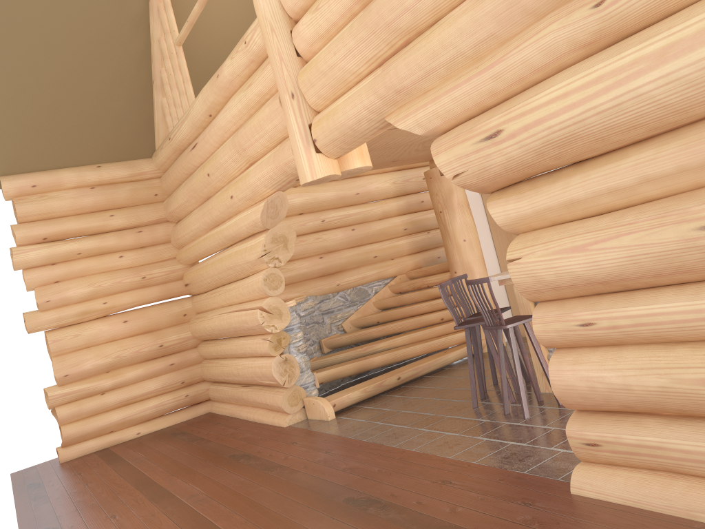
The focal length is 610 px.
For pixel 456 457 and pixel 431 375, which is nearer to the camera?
pixel 456 457

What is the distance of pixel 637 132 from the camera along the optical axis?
3.12 metres

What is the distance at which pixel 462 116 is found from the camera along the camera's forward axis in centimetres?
415

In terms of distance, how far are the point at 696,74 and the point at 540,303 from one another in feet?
5.49

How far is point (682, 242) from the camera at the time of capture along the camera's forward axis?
9.57 feet

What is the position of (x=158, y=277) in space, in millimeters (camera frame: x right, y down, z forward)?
(-3205, 210, 10062)

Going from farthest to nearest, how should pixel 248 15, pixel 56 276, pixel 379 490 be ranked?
pixel 248 15 → pixel 56 276 → pixel 379 490

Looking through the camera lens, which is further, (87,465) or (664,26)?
(87,465)

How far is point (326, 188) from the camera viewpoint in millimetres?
9768

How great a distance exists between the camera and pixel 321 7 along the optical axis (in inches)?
206

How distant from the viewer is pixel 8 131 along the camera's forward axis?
8.92 meters

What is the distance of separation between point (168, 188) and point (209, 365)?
2.99 meters

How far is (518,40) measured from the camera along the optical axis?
3587mm

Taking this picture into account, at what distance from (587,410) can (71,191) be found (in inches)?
334

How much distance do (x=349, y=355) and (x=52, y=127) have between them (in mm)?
5628

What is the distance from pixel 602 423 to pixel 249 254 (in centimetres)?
507

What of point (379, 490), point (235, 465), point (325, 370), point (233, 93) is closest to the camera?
point (379, 490)

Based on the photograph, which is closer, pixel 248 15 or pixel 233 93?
pixel 233 93

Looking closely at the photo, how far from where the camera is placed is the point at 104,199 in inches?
385

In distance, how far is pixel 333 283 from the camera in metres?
9.65

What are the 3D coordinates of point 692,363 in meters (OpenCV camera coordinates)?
(1.69, 0.49, 3.04)

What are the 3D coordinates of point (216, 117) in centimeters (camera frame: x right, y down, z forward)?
(-172, -186, 774)

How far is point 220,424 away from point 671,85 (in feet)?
25.1
